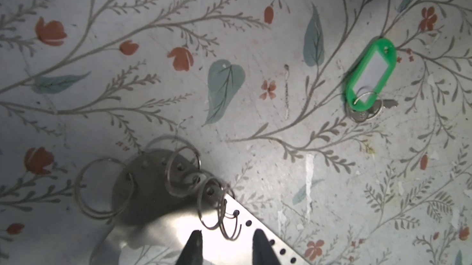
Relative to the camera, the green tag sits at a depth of 0.136 meters.
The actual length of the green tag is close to 0.048 meters.
